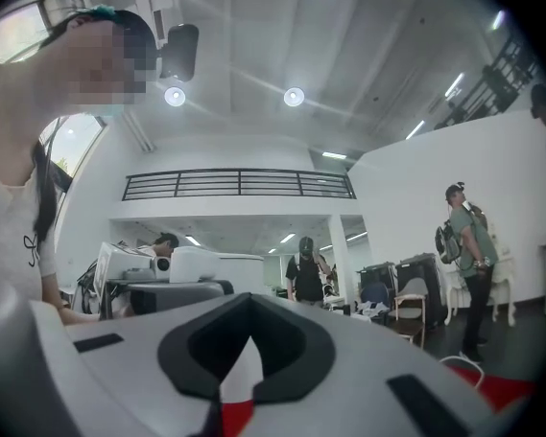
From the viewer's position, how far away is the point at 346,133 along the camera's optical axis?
4358 mm

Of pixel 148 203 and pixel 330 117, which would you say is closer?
pixel 148 203

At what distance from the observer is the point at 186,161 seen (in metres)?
3.161

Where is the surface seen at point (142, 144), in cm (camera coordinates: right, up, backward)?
(-341.7, 205.8, -275.3)

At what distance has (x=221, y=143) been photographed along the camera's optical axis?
3.571 m

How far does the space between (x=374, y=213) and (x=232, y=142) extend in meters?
3.915

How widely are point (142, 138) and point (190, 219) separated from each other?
2.690 metres

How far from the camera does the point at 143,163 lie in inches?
114.47

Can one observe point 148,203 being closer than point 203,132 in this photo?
Yes

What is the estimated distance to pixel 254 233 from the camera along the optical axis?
4200 mm

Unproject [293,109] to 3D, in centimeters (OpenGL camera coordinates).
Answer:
(62.2, 307.3, -358.7)

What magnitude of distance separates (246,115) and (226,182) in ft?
6.938

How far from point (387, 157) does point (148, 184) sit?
537.7 centimetres

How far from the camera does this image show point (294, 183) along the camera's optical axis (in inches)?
137.58

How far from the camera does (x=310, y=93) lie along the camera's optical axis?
10.492 ft

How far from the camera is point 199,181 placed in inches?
119.92

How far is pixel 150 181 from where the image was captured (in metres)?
2.779

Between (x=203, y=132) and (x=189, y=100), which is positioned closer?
(x=189, y=100)

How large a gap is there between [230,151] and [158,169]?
1.924 meters

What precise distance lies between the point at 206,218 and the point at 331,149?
4.247 metres

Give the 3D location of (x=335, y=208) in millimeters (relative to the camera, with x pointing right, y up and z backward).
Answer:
(1430, 235, -3225)
